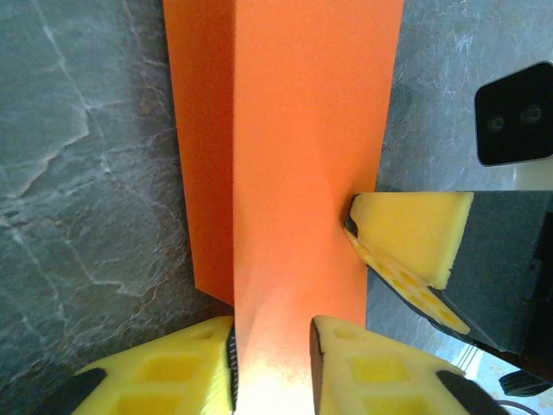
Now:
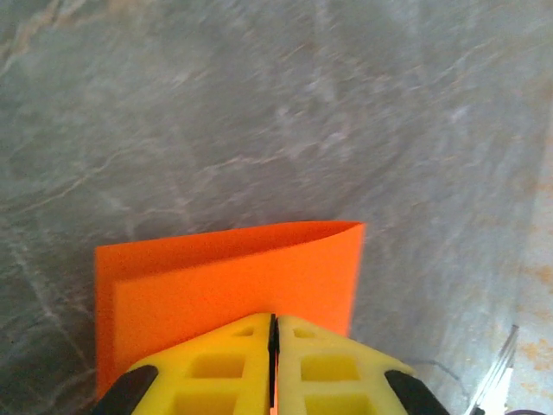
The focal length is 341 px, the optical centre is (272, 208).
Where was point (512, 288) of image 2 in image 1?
hidden
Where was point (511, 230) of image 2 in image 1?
hidden
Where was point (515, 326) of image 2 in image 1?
hidden
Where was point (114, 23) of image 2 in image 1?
out of view
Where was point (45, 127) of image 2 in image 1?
out of view
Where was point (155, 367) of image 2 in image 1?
on the gripper
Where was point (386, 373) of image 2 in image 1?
on the gripper
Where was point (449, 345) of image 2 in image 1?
hidden
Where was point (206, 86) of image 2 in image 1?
out of view
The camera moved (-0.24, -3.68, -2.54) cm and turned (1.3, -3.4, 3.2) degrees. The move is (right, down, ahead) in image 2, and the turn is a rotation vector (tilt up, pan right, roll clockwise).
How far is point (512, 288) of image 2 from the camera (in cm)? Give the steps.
Same point in image 1: hidden, so can't triangulate
Depth: about 47.7 cm
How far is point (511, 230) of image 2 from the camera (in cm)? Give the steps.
Same point in image 1: hidden, so can't triangulate
Depth: about 39.8 cm
